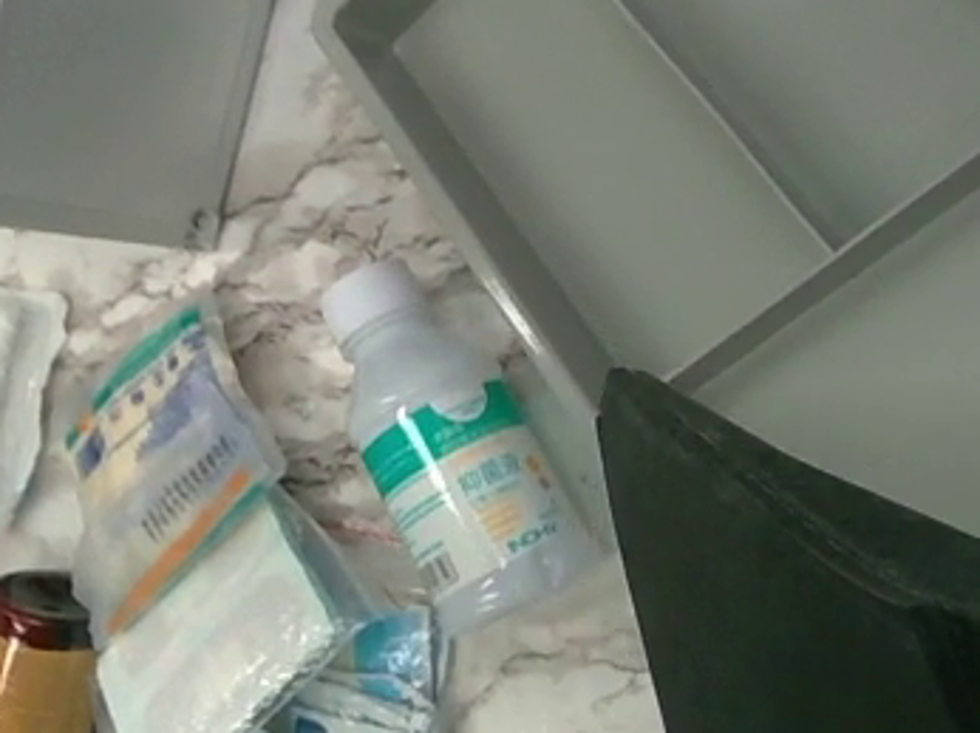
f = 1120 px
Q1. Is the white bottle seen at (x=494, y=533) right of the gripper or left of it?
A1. right

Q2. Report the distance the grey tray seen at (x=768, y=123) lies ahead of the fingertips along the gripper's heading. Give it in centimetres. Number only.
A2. 12.6

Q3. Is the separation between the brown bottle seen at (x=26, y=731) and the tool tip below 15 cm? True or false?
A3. false

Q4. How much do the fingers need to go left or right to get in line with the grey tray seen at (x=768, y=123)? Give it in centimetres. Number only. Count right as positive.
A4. +12.0

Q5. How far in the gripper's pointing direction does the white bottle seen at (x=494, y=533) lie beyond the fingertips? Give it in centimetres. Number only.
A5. 4.2

